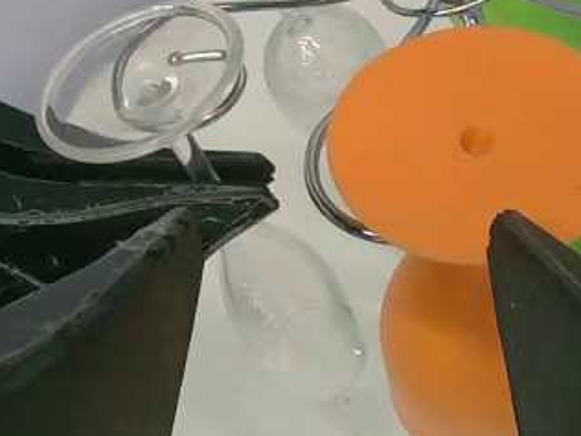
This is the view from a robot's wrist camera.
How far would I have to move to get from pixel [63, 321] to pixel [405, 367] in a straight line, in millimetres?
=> 181 millimetres
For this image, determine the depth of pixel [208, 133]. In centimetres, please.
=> 73.4 centimetres
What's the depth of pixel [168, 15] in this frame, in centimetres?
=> 25.0 centimetres
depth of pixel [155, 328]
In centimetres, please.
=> 11.8 centimetres
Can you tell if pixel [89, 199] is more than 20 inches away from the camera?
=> no
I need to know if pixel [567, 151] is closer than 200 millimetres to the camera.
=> yes
